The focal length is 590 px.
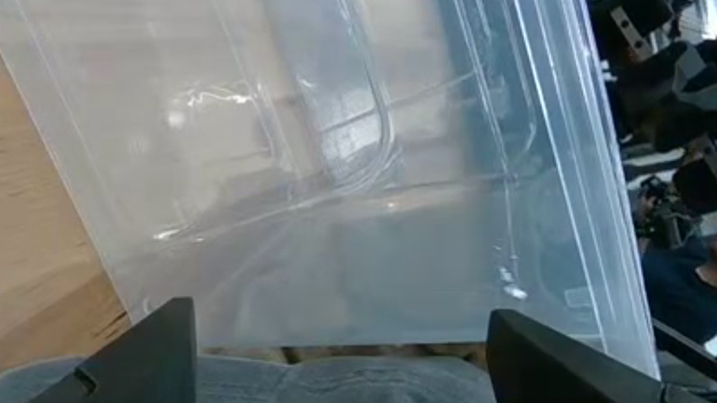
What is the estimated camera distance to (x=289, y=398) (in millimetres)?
192

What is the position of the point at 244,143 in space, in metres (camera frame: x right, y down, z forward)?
(-0.054, -0.027, 0.275)

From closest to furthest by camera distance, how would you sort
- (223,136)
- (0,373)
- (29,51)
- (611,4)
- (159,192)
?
(0,373) < (29,51) < (159,192) < (223,136) < (611,4)

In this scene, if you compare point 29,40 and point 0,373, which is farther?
point 29,40

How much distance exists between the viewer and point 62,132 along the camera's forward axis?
0.183 metres

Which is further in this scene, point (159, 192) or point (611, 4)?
point (611, 4)

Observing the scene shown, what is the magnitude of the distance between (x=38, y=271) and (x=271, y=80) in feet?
0.563

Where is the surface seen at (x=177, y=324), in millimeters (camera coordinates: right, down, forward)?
(-29, 19, 90)

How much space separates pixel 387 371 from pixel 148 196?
10.7 centimetres

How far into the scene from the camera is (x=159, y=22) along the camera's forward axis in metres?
0.240

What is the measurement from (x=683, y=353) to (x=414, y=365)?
0.635 metres

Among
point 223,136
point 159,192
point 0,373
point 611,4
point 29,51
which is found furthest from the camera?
point 611,4

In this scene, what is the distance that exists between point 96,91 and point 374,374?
139mm

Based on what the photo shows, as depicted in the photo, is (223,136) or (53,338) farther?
(223,136)

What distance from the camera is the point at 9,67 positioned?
0.172m

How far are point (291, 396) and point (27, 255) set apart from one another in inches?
3.70

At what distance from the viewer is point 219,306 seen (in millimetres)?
231

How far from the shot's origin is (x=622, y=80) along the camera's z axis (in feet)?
1.646

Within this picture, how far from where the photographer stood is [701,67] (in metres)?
0.484

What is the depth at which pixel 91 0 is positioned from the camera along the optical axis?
20.8cm

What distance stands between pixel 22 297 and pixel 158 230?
2.35 inches

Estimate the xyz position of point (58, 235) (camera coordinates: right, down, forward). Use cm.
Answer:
(-9.2, 1.0, 17.3)

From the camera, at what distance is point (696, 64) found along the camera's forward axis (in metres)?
0.481
